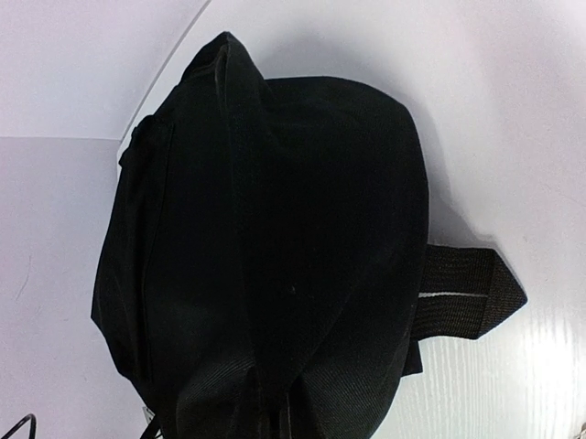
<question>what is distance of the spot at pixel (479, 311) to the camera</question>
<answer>The depth of the spot at pixel (479, 311) is 6.1 inches.</answer>
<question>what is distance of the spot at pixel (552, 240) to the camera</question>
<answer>The depth of the spot at pixel (552, 240) is 5.1 inches.</answer>
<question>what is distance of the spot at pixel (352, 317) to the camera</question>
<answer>The depth of the spot at pixel (352, 317) is 5.4 inches.</answer>
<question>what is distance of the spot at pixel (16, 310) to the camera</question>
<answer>The depth of the spot at pixel (16, 310) is 21.0 inches.</answer>
